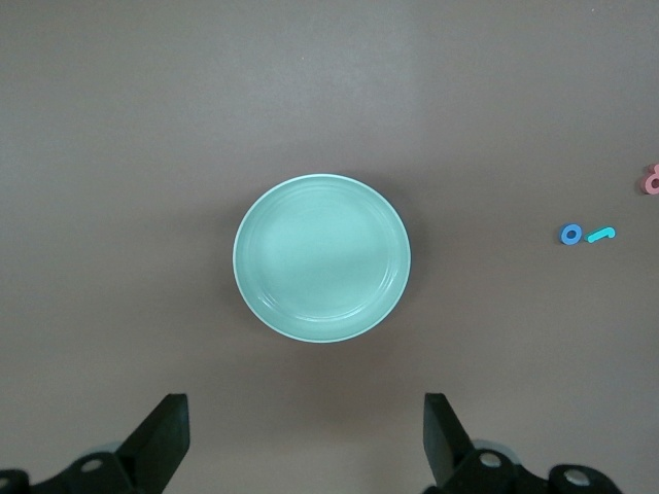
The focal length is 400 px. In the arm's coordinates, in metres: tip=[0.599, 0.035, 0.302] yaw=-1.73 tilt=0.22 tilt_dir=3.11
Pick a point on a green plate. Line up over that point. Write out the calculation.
Green plate: at (321, 247)
Spot straight below the gripper: (315, 224)
Error right in the image ≈ 0.008 m
Error up in the image ≈ -0.028 m
Image right, in the arm's axes = (cos(yaw), sin(yaw)) = (cos(-1.73), sin(-1.73)) = (-0.159, -0.987)
Image up, in the arm's axes = (-sin(yaw), cos(yaw)) = (0.987, -0.159)
Move = error right × image right + error up × image up = 0.008 × (-0.159, -0.987) + (-0.028) × (0.987, -0.159) = (-0.029, -0.003) m
Goal = tip + move = (0.599, 0.035) + (-0.029, -0.003) = (0.570, 0.032) m
Length of the move = √((-0.029)² + (-0.003)²) = 0.029 m
Already lined up (within 0.02 m)? 0.029 ≥ 0.02, so no
